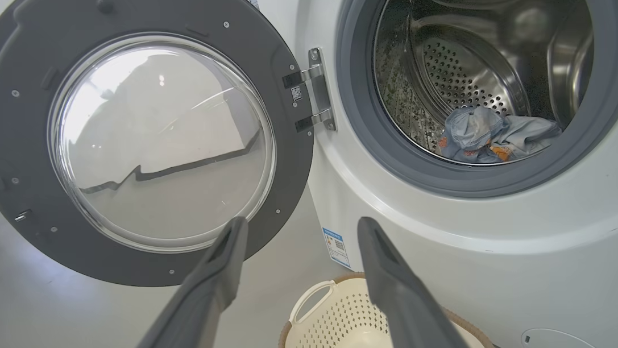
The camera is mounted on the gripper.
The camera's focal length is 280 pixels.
The spot at x=129, y=108 has a depth from the camera of 314 millimetres.
Ranking the spot at x=230, y=3 and the spot at x=460, y=160 by depth, the farther comes out as the spot at x=460, y=160.
The depth of the spot at x=154, y=83 is 320 millimetres.
The spot at x=129, y=108 lies at a distance from the spot at x=230, y=3 of about 182 millimetres.
From the viewpoint of this photo, the spot at x=552, y=288 is 320 millimetres away.
